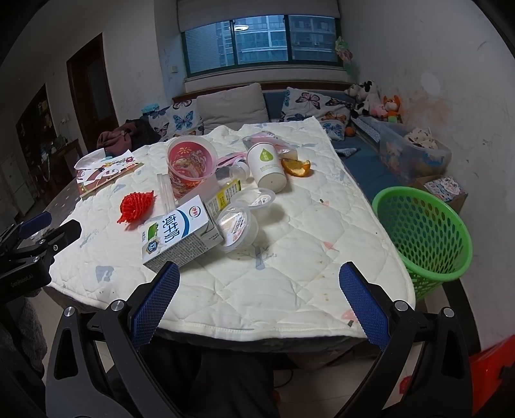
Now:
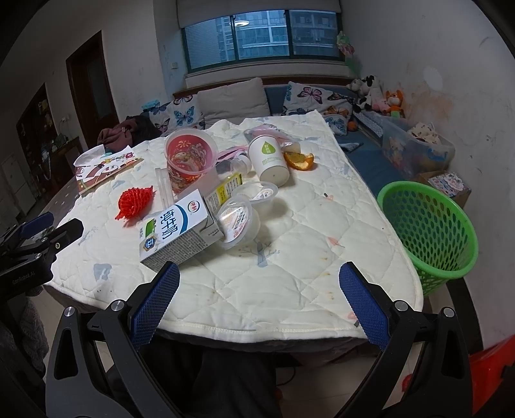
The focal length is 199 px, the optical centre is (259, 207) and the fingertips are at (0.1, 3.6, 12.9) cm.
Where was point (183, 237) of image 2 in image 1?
[185, 241]
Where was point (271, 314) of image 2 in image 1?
[268, 315]
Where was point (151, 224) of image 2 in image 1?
[153, 228]
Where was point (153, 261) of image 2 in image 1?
[156, 264]
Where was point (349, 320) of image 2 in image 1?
[343, 320]
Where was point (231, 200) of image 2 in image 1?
[231, 206]
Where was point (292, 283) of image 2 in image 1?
[288, 285]
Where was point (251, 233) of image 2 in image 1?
[249, 238]
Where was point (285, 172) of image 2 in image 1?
[283, 178]
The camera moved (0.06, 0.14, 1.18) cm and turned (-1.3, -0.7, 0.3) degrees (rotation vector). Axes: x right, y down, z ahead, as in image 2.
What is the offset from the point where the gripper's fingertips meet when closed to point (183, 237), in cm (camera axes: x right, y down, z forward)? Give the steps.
Same point in image 1: (185, 241)
Lens distortion: small
Corrected for the turn = (185, 241) rotated by (1.3, 0.7, -0.3) degrees = (188, 237)
Shift in x = 188 − 183 = 5 px, too small to triangulate
Depth ≈ 21.1 cm
Right of the camera ≈ -8.5 cm
Down from the camera ≈ 3.4 cm
From the fingertips = (right, down, depth) − fingertips = (-8.5, 3.4, 21.1) − (0.1, 3.6, 12.9) = (-8.6, -0.2, 8.2) cm
Between the fingers? no
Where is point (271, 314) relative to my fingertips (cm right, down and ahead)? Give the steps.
Same point in image 1: (268, 315)
Lens distortion: too large to triangulate
Depth ≈ 18.1 cm
Right of the camera ≈ 1.2 cm
Down from the camera ≈ 10.9 cm
From the fingertips = (right, down, depth) − fingertips = (1.2, 10.9, 18.1) − (0.1, 3.6, 12.9) = (1.1, 7.3, 5.2) cm
Between the fingers? no
